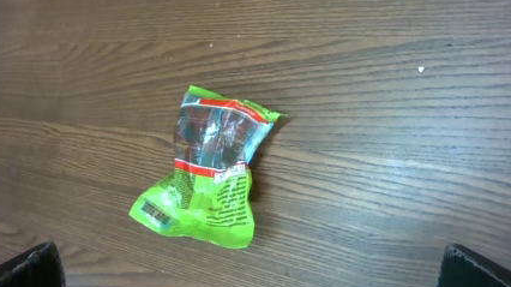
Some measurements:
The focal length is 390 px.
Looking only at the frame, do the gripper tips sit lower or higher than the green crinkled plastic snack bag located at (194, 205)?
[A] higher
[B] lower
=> [B] lower
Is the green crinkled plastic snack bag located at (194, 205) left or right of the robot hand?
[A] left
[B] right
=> [A] left
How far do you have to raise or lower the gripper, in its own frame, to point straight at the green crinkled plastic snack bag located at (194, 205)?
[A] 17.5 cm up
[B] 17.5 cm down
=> [B] 17.5 cm down
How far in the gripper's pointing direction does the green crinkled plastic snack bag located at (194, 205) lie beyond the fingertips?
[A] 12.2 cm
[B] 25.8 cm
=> [B] 25.8 cm
